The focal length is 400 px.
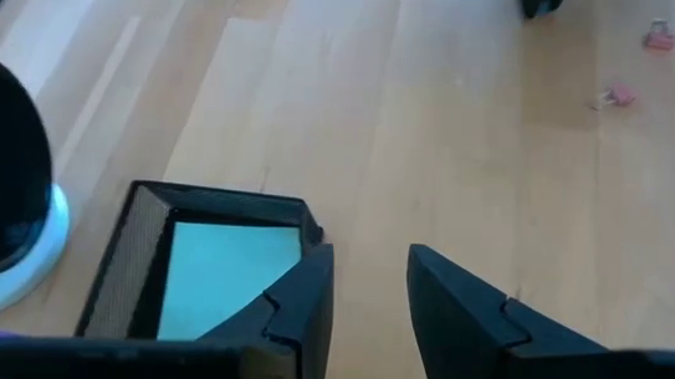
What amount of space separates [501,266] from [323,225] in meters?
0.109

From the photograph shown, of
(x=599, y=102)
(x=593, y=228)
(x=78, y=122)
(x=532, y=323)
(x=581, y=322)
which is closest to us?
(x=532, y=323)

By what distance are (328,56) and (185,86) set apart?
0.115 m

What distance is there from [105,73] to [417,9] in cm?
26.2

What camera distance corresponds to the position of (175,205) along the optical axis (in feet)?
0.774

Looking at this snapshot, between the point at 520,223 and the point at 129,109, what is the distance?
294 millimetres

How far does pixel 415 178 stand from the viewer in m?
0.265

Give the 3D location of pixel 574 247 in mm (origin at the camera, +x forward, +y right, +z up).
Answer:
(238, 139, -34)

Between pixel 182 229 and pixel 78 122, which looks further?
pixel 78 122

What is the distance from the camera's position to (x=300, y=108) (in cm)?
29.7

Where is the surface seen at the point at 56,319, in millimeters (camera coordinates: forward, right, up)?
(247, -179, -83)

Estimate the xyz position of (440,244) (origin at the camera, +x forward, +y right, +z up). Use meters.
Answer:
(0.246, 0.062, -0.033)

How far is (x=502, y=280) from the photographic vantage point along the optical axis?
234mm

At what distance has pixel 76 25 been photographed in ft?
1.174

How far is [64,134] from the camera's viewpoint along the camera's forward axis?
0.308 m

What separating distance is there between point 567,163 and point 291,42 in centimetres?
22.0

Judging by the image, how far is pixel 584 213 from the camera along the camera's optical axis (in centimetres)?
24.6

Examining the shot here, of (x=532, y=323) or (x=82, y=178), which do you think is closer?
(x=532, y=323)

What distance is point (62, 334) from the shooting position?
0.798 feet

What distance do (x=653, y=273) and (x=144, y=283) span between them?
285 mm

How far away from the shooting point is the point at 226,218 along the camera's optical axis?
0.815 feet

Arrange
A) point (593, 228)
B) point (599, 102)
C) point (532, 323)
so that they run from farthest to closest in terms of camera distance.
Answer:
point (599, 102), point (593, 228), point (532, 323)

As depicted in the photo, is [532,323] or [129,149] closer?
[532,323]
